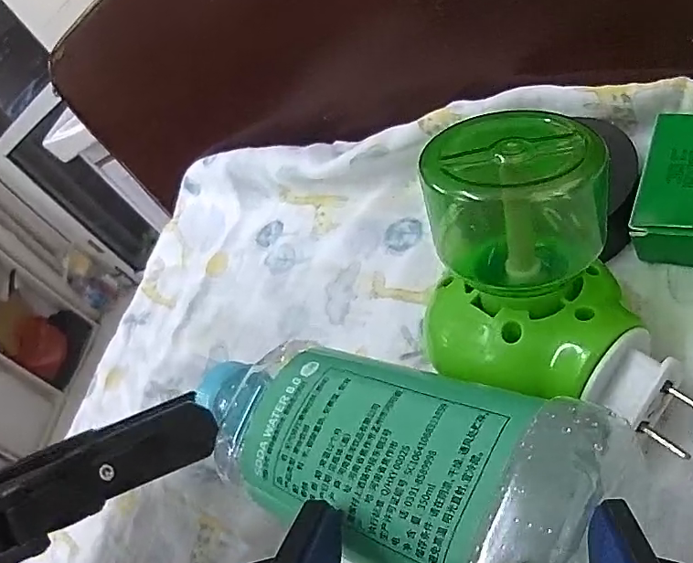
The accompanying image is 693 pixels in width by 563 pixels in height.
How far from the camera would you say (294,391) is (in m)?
0.143

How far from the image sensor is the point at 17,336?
76.76 inches

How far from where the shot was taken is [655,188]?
0.534 ft

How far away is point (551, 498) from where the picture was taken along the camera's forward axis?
9.3cm

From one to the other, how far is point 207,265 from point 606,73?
24.9 cm

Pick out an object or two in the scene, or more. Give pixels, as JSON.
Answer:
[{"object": "black tape roll", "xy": [618, 172]}]

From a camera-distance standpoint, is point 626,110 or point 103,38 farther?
point 103,38

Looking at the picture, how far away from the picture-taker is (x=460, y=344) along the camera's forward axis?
0.475 ft

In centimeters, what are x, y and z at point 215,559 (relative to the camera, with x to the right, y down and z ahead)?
(-5.7, 10.7, 20.1)

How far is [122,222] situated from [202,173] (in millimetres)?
1924

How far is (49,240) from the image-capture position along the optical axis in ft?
6.774

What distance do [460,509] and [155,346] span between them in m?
0.270

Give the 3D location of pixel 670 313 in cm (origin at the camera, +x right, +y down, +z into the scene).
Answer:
(10.0, 0.8, 15.4)

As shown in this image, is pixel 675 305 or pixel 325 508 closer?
pixel 325 508

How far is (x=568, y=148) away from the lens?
4.73 inches

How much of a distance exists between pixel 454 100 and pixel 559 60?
2.17 inches

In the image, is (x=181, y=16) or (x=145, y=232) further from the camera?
(x=145, y=232)

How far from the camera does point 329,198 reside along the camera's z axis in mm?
309
